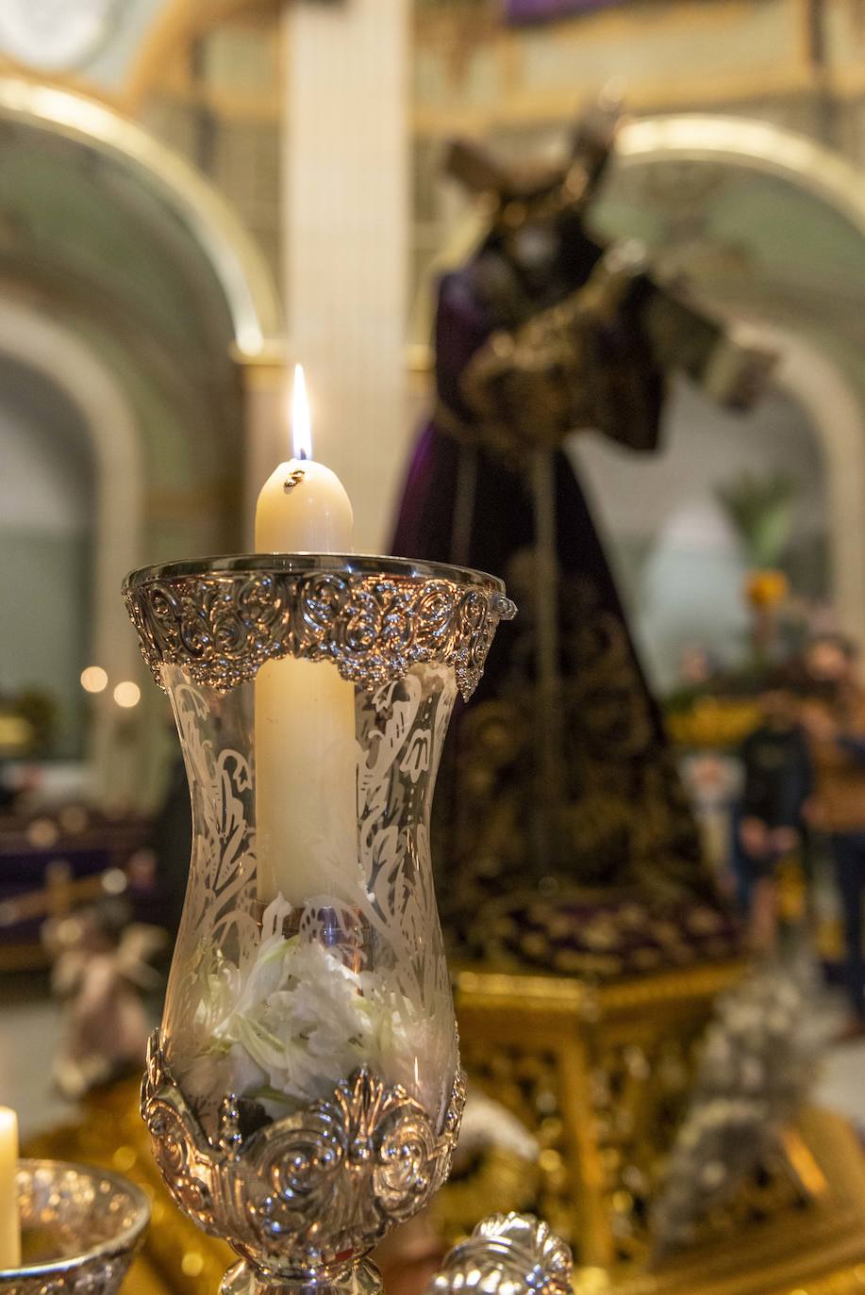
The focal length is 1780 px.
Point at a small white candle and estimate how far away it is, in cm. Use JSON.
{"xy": [303, 699], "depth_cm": 68.0}
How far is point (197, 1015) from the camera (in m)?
0.674
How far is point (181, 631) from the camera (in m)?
0.674
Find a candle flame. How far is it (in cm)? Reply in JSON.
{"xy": [301, 418], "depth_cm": 72.4}
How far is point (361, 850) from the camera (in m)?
0.685
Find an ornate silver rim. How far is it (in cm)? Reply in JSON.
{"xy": [314, 615], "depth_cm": 65.9}
